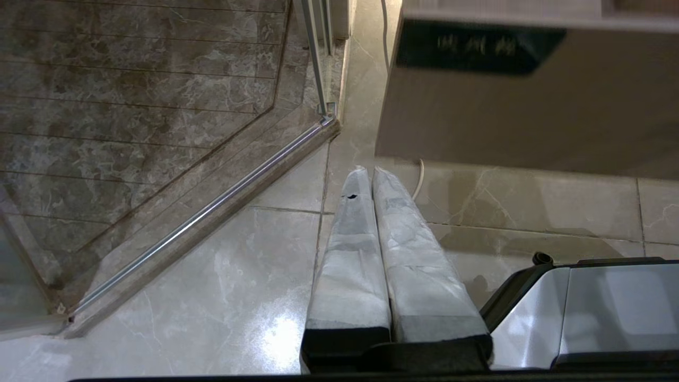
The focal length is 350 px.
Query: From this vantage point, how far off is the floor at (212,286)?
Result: 23.9 inches
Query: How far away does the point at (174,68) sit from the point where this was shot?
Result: 27.7 inches
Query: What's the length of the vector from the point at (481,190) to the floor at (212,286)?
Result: 20.6 inches
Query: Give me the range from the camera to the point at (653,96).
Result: 9.5 inches
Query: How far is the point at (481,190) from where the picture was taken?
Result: 25.3 inches
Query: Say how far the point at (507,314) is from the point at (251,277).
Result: 16.4 inches
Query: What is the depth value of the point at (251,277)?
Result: 24.1 inches
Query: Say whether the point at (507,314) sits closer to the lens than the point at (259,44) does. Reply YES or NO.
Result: YES
